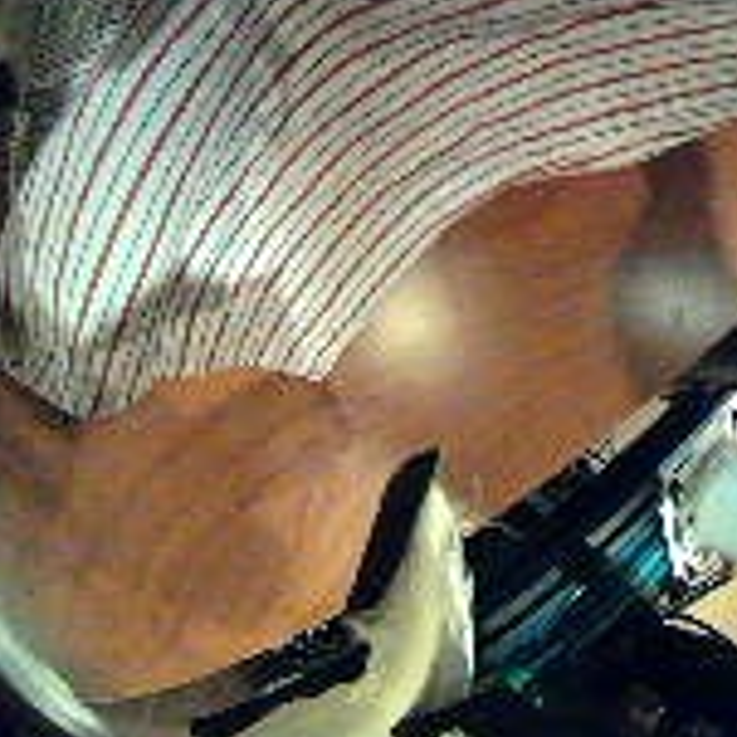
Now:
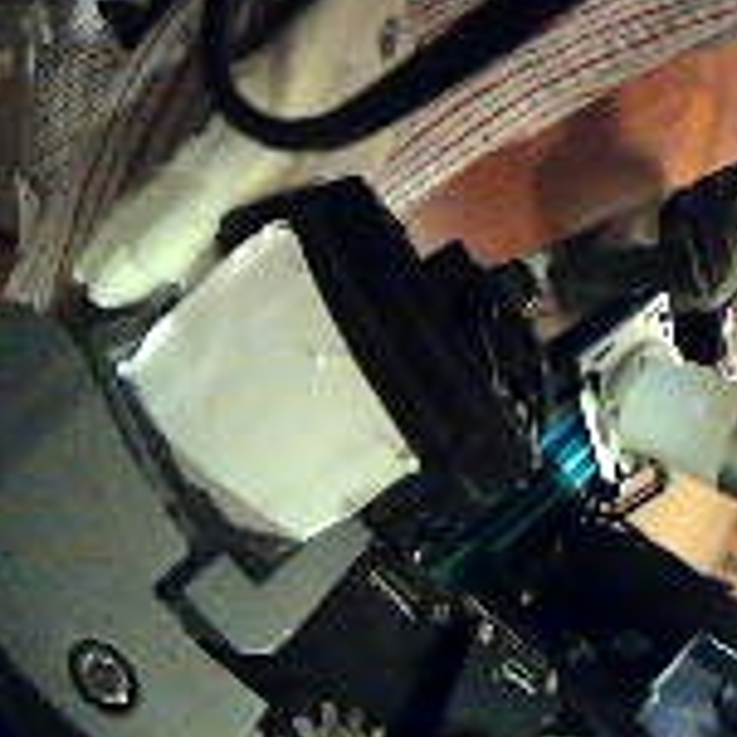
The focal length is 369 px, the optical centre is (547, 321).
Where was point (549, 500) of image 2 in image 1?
[624, 602]
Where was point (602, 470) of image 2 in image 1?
[675, 569]
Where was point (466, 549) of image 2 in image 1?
[547, 655]
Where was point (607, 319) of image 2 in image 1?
[684, 426]
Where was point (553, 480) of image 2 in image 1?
[630, 584]
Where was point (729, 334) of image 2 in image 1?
out of view
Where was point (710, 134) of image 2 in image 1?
out of view
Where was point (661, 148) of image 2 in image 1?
out of view
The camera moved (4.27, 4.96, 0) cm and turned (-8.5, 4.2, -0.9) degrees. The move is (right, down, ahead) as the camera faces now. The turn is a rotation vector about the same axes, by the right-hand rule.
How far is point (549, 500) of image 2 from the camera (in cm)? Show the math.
Same point in image 1: (624, 602)
Lens distortion: too large to triangulate
Estimated depth ≈ 32.8 cm
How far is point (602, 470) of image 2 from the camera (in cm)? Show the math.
Same point in image 1: (675, 569)
Lens distortion: too large to triangulate
Estimated depth ≈ 35.6 cm
